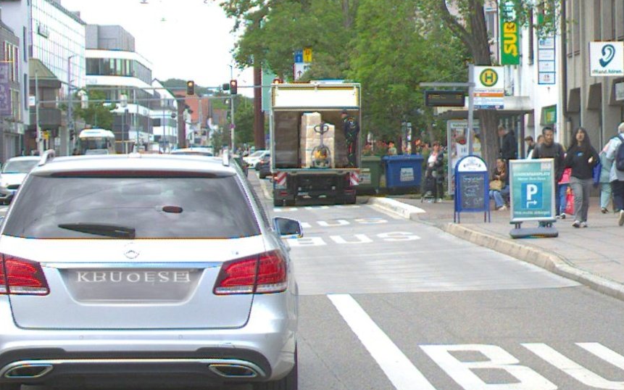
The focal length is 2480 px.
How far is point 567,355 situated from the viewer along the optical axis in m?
18.3

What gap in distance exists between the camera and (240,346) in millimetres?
12860

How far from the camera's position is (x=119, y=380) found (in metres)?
12.9

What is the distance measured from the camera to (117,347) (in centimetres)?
1284

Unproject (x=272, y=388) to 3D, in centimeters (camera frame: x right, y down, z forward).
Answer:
(-21, 102, 1327)

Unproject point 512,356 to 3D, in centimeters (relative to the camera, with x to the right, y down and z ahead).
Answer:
(146, 117, 1811)

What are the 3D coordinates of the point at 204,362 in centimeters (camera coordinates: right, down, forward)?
(-56, 86, 1287)

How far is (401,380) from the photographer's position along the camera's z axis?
53.3ft

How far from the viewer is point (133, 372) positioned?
12.8 metres

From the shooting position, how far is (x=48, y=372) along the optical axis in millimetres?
12883

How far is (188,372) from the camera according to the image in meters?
12.9

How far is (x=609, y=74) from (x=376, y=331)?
1835 inches

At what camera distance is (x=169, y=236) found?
43.1 ft
